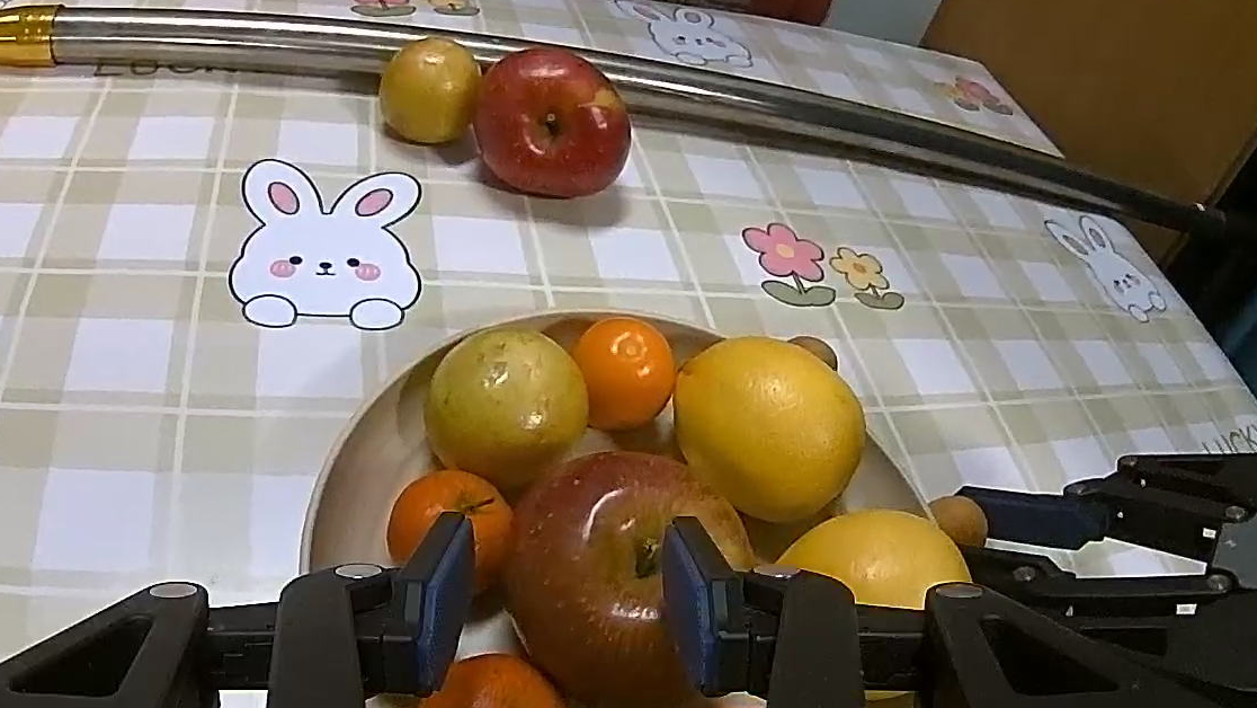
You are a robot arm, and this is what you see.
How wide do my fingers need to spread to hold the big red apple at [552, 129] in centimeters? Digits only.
6.3
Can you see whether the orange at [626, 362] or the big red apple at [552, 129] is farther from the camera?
big red apple
